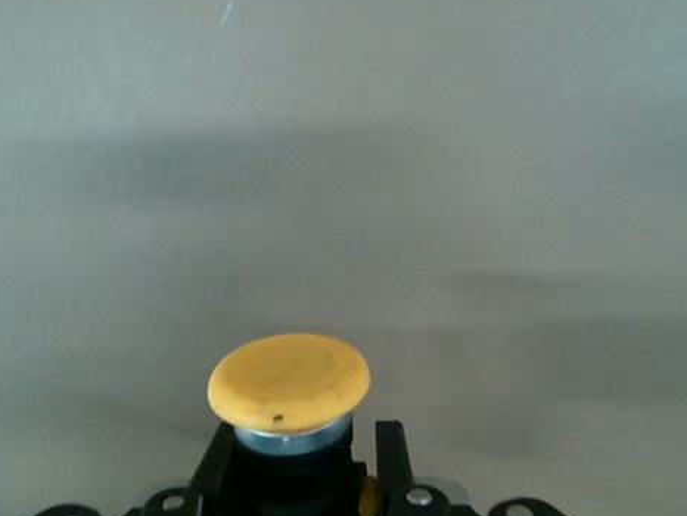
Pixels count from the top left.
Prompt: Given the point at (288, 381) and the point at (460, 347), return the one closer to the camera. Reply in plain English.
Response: Pretty sure it's the point at (288, 381).

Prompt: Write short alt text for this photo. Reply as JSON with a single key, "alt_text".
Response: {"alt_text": "A round yellow pad on a black mount in front of a plain grey surface"}

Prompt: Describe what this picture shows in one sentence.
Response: A round yellow pad on a metal collar and black mount, with black parts on either side, is seen at the bottom of the picture in front of a plain grey surface with soft shadows.

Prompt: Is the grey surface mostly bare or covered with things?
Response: The grey surface is mostly bare.

